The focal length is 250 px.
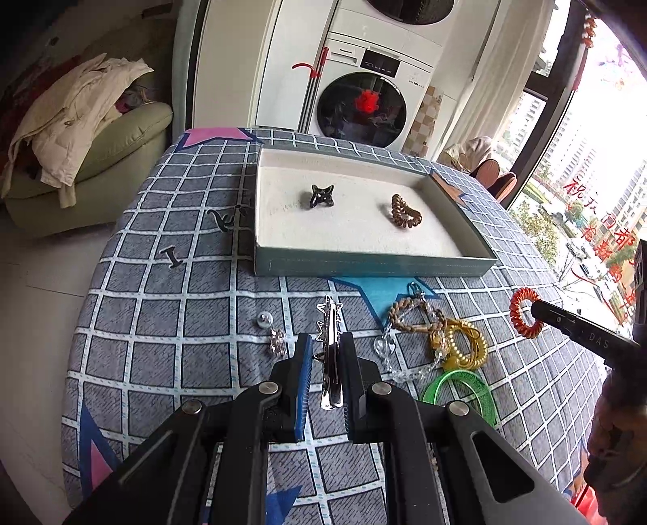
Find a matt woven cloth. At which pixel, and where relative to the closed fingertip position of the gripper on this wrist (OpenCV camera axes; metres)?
[170, 323], offset (-0.122, 0.002, 0.036)

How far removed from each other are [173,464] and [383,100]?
148.8 centimetres

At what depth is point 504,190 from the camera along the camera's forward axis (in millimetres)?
906

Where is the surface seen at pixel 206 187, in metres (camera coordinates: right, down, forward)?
(-0.155, -0.114, 0.281)

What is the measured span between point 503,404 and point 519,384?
4.5 cm

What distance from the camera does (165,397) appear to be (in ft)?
0.428

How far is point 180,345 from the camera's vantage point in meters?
0.158

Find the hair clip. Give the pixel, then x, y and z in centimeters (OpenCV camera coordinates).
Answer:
[330, 343], at (0.2, 3.3, 12.0)

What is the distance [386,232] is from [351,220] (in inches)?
1.78

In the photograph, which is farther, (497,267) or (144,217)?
(497,267)

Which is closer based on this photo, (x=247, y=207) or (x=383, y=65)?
(x=247, y=207)

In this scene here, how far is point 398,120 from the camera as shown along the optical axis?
118.5 centimetres

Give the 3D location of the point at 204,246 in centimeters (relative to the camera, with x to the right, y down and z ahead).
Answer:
(-11.8, -2.9, 22.0)

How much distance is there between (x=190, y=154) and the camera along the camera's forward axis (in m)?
0.334

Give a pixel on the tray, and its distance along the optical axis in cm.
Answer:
(372, 267), 23.1 cm

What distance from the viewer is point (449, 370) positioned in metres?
0.191

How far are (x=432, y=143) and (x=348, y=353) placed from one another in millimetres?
1729

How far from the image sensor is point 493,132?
37.40 inches

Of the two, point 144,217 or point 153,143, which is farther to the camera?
point 153,143

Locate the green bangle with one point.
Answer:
(461, 390)

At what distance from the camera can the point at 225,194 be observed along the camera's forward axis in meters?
0.278
